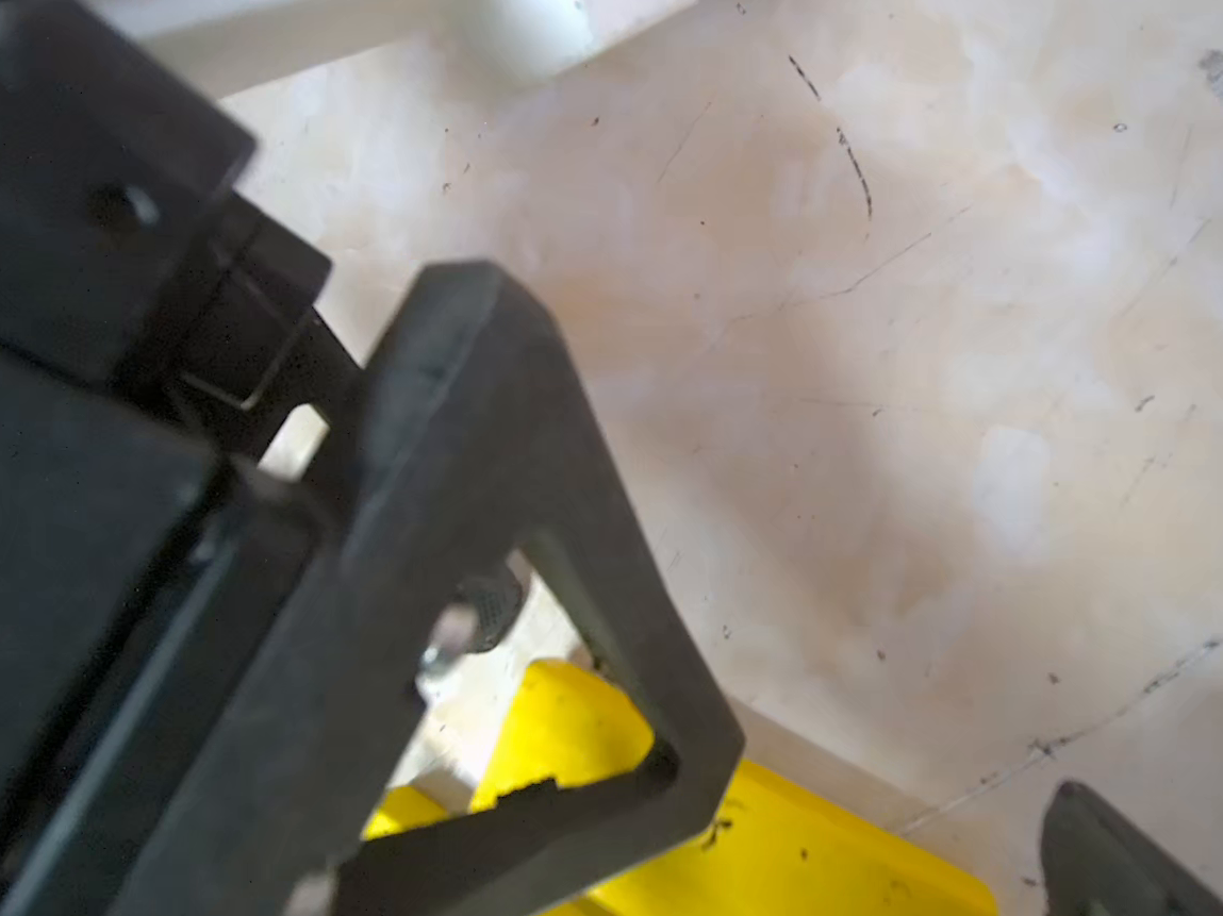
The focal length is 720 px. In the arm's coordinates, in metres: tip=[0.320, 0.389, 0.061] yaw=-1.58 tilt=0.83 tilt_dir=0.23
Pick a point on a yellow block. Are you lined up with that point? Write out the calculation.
Yellow block: pixel (819, 914)
Spot straight below the gripper: (690, 834)
Error right in the image: about 0.017 m
Error up in the image: about -0.013 m
Image right, in the arm's axes = (cos(yaw), sin(yaw)) = (cos(-1.58), sin(-1.58)) = (-0.009, -1.000)
Image up, in the arm's axes = (-sin(yaw), cos(yaw)) = (1.000, -0.009)
Move = error right * image right + error up * image up = 0.017 * (-0.009, -1.000) + (-0.013) * (1.000, -0.009) = (-0.013, -0.017) m
Goal = tip + move = (0.320, 0.389) + (-0.013, -0.017) = (0.307, 0.372) m
Distance to move = sqrt((-0.013)^2 + (-0.017)^2) = 0.021 m
Lined up (within 0.02 m)? 0.021 >= 0.02, so no
